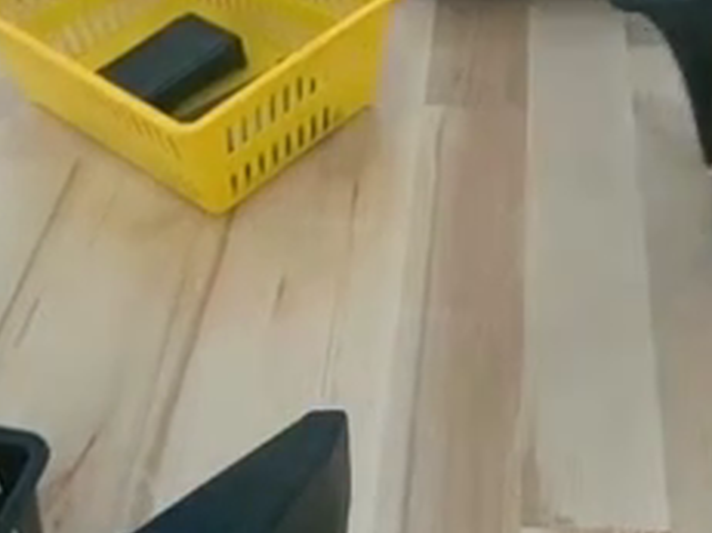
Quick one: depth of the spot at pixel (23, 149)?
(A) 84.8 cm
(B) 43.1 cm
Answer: B
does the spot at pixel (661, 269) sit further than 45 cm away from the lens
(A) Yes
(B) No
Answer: B
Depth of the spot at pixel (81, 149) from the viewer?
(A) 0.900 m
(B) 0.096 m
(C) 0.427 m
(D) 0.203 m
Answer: C
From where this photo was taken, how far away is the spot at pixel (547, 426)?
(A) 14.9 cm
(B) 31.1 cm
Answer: B
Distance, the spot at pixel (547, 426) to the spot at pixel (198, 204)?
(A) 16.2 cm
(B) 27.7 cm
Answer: A
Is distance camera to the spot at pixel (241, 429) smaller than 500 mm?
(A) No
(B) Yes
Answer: B
